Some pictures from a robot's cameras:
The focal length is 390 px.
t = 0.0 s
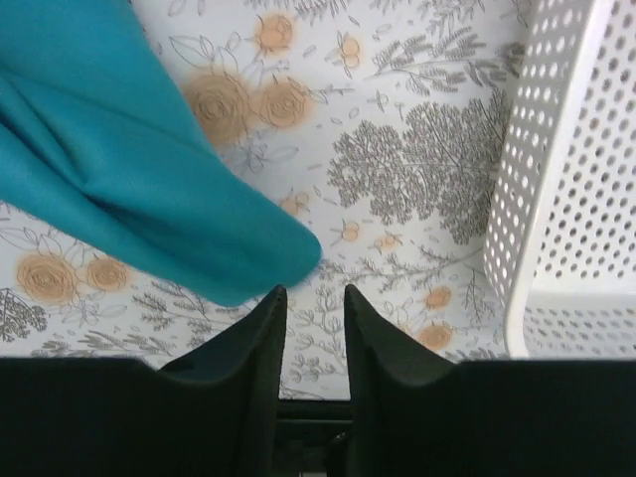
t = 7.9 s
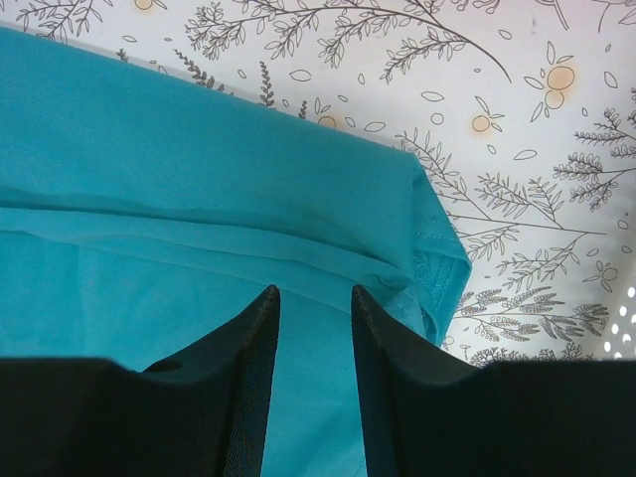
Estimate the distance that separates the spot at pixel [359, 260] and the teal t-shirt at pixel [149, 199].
approximately 11.7cm
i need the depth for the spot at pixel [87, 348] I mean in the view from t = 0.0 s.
approximately 30.0cm
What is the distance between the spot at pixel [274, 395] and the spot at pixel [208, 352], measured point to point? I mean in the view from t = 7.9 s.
approximately 18.6cm
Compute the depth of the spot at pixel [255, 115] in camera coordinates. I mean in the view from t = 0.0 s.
approximately 24.2cm
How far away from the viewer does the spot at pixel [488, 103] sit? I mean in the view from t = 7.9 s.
approximately 19.5cm
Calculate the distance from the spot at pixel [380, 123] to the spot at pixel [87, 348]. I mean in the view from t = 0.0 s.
approximately 27.5cm
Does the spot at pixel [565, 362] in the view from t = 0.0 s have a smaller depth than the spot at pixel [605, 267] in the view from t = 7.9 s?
yes
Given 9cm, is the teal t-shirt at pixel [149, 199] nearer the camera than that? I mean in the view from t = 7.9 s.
no
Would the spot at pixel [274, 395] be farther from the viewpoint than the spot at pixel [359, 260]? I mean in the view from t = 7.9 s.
yes
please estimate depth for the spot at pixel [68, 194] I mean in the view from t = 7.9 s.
approximately 21.2cm
